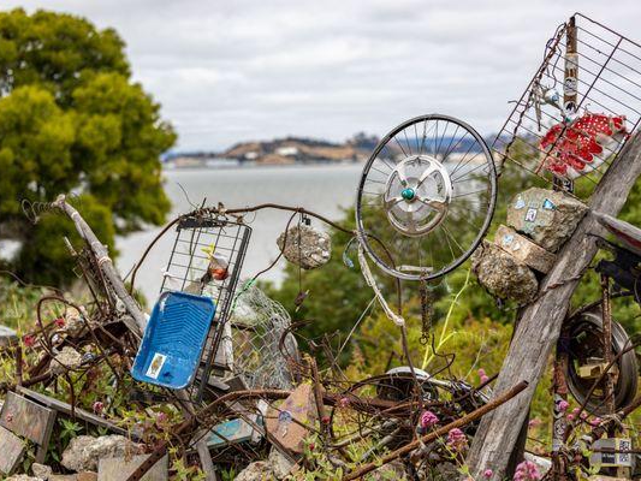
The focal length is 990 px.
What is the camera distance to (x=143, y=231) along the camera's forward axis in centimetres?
2534

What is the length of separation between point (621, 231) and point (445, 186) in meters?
0.80

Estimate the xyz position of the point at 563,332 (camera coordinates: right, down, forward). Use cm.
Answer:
(114, 43, 465)

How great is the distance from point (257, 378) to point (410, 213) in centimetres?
155

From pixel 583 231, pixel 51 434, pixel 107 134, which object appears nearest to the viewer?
pixel 583 231

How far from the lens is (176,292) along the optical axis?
512cm

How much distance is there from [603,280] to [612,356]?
34 cm

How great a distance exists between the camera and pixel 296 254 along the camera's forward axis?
5.37 meters

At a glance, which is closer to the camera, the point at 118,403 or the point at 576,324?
the point at 576,324

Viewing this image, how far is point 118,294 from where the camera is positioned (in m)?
5.66

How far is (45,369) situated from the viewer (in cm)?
601

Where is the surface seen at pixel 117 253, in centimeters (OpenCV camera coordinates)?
(-463, 29, 2248)

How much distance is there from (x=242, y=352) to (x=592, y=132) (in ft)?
7.86

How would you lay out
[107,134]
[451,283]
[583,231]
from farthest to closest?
[107,134] > [451,283] > [583,231]

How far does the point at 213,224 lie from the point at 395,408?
1.44m

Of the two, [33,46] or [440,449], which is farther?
[33,46]

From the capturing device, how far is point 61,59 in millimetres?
24241

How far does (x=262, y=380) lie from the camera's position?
5.66 metres

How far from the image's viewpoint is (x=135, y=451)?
17.0ft

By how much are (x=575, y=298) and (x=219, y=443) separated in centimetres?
820

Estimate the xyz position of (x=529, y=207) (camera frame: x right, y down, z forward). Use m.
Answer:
(0.95, -0.15, 4.53)

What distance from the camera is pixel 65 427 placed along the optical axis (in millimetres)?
5546

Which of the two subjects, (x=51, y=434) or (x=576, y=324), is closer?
(x=576, y=324)
